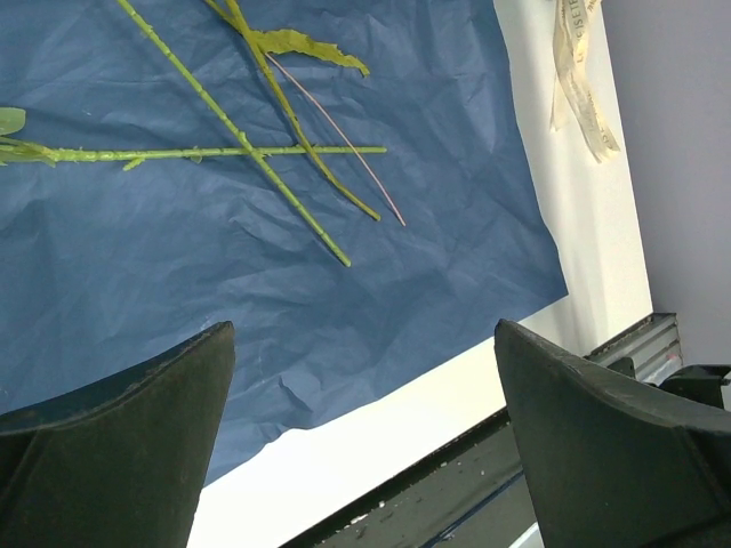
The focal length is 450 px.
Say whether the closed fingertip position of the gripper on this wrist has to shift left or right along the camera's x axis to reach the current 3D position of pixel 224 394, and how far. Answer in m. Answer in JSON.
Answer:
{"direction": "left", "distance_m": 0.045}

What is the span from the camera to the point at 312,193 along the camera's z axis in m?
0.352

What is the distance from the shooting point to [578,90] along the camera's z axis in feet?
2.096

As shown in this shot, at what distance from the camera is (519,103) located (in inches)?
21.55

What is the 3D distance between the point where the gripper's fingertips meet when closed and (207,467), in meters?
0.064

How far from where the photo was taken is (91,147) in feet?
0.866

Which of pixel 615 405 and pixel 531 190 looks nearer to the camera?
pixel 615 405

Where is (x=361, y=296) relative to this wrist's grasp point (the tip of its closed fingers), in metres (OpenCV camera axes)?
(-0.008, 0.004, 0.217)

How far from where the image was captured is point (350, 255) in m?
0.368

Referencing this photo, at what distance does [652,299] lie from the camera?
82.5 centimetres

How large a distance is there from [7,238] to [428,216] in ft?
1.044

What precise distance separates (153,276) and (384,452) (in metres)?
0.232

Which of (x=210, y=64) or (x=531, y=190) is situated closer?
(x=210, y=64)

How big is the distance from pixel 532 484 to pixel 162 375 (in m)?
0.097

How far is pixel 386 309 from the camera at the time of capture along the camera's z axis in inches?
14.98

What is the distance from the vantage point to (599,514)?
0.275 ft

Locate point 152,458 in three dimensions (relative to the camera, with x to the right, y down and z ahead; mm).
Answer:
(-46, 39, 92)

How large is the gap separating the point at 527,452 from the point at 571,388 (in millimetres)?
36

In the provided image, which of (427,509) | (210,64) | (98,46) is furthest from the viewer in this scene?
(427,509)

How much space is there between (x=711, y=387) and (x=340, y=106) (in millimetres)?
477

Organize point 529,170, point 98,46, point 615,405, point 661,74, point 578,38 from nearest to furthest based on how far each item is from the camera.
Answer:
point 615,405 < point 98,46 < point 529,170 < point 578,38 < point 661,74

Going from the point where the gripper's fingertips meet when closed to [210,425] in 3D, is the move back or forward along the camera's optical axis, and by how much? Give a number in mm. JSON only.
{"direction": "back", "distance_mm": 25}

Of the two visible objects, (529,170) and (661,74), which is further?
(661,74)

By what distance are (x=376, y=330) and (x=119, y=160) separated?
8.62 inches

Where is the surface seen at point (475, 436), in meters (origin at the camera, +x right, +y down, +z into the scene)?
(0.101, 0.167, 0.445)

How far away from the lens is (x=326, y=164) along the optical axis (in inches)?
14.33

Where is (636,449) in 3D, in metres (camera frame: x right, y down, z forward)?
(0.042, 0.029, 0.072)
